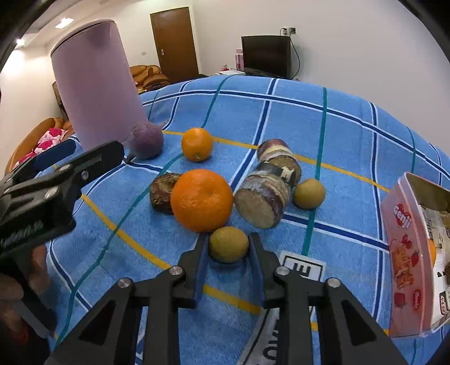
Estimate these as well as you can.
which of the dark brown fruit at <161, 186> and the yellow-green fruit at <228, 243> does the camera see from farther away The dark brown fruit.
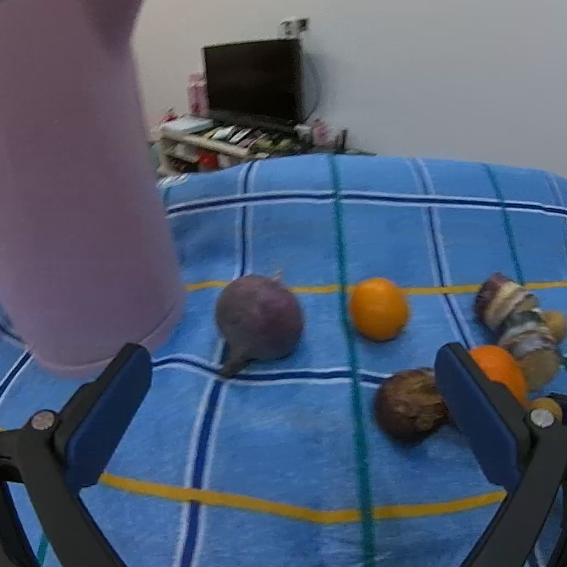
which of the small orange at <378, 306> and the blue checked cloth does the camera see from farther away The small orange.
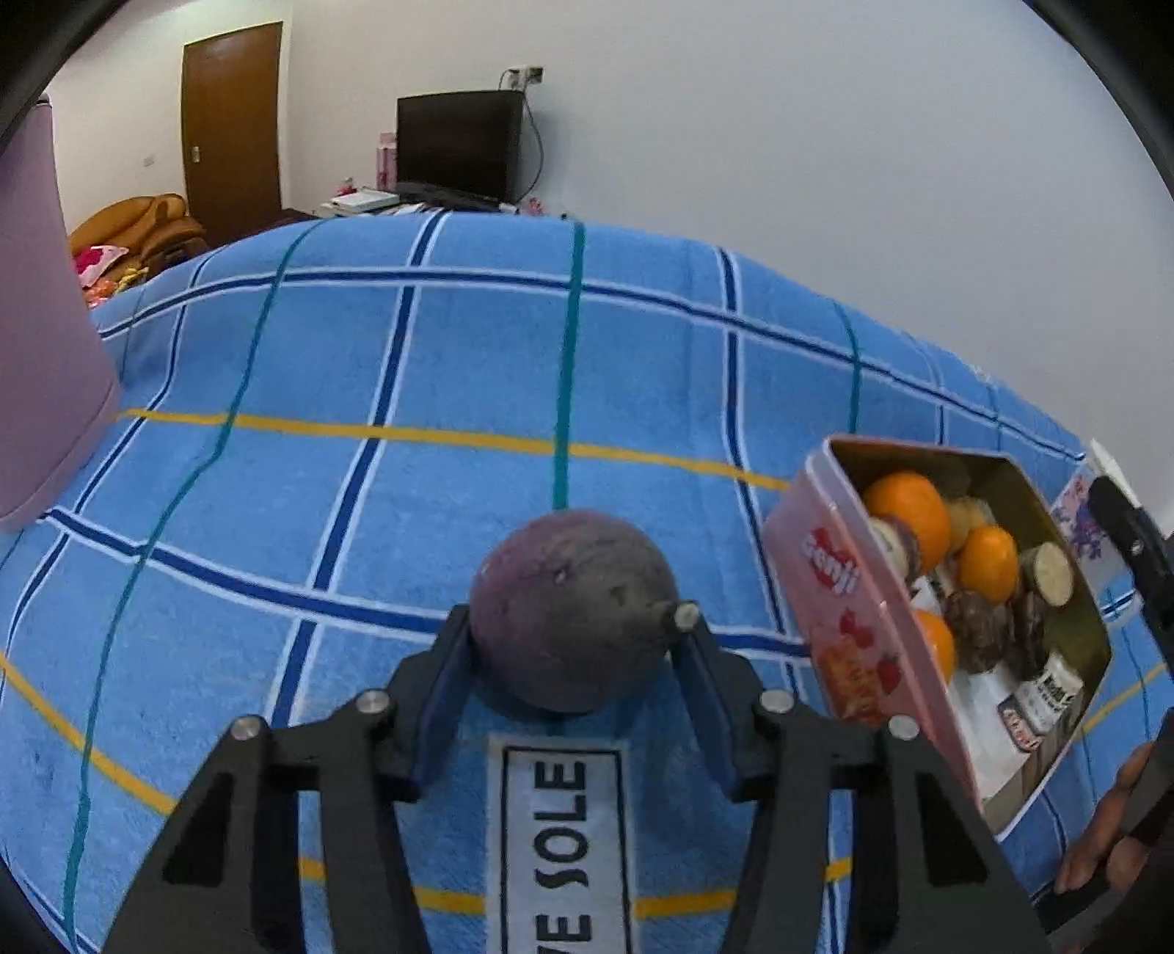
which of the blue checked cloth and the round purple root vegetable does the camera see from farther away The blue checked cloth.
